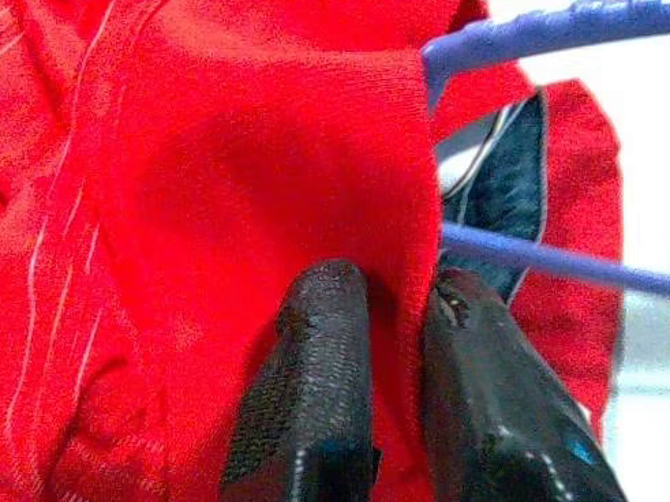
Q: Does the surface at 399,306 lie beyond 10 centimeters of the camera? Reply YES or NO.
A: NO
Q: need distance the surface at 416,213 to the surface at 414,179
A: 0.5 centimeters
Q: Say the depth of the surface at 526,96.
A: 19.5 centimeters
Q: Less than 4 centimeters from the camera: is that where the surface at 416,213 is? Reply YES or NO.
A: NO
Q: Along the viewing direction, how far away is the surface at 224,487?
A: 5.9 centimeters
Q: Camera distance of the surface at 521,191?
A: 24.0 centimeters
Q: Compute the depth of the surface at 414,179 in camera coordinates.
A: 8.3 centimeters
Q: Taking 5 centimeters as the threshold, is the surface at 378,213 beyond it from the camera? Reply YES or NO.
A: YES
